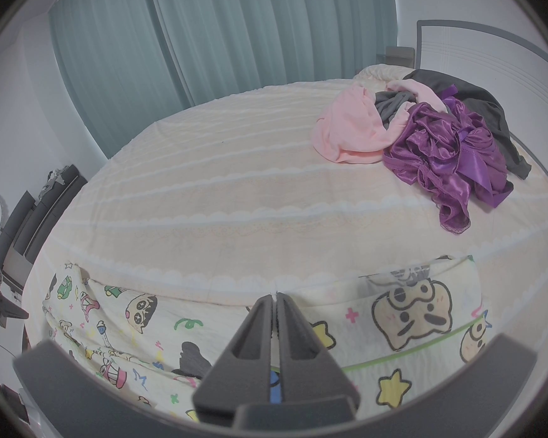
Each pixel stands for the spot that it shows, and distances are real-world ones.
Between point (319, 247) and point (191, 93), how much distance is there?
1.585 metres

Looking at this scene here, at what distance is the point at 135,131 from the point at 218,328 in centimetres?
206.5

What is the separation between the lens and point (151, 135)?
649mm

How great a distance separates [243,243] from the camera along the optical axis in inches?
6.34

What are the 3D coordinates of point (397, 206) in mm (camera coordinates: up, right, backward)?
(13, 136, -154)

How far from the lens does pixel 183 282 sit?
0.469 ft

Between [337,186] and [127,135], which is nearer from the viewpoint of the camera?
[337,186]

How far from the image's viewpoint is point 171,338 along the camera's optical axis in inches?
3.69

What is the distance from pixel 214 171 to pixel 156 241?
14.4 centimetres

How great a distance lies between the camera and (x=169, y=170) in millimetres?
306

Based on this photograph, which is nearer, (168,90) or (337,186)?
(337,186)

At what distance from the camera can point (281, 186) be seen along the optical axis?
0.203 meters

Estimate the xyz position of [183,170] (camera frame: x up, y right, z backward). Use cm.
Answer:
(9.5, -17.8, -28.8)

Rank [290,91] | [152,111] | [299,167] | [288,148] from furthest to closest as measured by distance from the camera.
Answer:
[152,111]
[290,91]
[288,148]
[299,167]

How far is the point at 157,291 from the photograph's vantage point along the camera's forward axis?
0.456ft

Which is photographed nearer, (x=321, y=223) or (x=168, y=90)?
(x=321, y=223)

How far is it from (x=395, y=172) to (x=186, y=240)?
27.7 centimetres

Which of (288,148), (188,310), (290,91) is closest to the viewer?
(188,310)

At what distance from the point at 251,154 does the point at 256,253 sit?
0.617 ft

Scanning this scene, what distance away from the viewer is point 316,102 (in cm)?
42.2

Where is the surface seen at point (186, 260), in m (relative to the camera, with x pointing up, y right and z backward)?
(-0.045, -0.094, -0.159)

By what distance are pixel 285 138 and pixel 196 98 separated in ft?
4.465

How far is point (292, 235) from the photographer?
0.157 meters
